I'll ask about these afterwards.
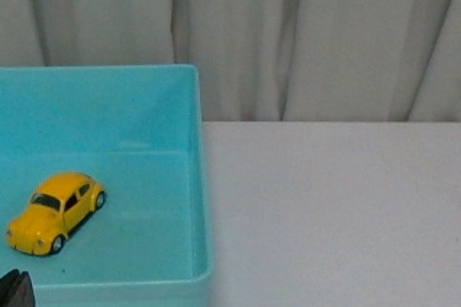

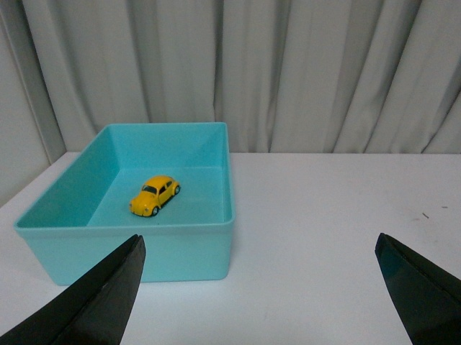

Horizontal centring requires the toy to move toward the right.
